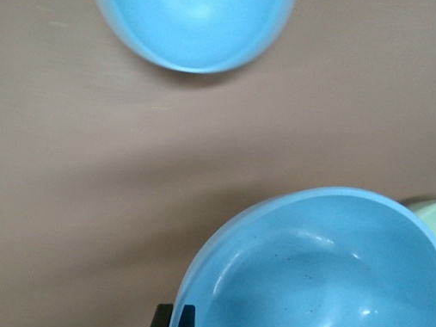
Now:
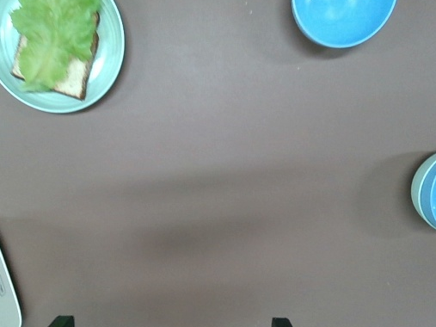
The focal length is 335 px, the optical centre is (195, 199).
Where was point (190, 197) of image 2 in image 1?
out of view
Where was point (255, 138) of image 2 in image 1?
[112, 227]
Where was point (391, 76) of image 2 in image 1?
[309, 102]
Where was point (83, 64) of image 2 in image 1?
out of view
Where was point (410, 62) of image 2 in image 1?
[333, 79]
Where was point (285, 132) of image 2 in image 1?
[158, 211]
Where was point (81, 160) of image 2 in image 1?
out of view
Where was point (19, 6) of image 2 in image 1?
out of view
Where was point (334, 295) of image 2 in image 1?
out of view
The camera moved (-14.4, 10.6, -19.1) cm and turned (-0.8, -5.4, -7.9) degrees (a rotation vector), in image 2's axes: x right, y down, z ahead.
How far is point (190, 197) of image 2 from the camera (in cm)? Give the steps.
In image 1: out of view, so can't triangulate
Estimated depth ≈ 53.5 cm
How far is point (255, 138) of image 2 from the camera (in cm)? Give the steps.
In image 1: (112, 227)
Lens distortion: small
Corrected for the turn = (112, 227) rotated by (0.8, 5.4, 7.9) degrees = (142, 213)
Shift in x = 142 - 255 = -113 px
Pixels from centre = 142 - 195 = -53 px
Depth = (focal length * move right - pixels from centre * move ahead) / shift = (335 * (-14.4) - (-53) * (-19.1)) / (-113) = (-4824 - 1012.3) / (-113) = -5836.3 / (-113) = 51.6 cm
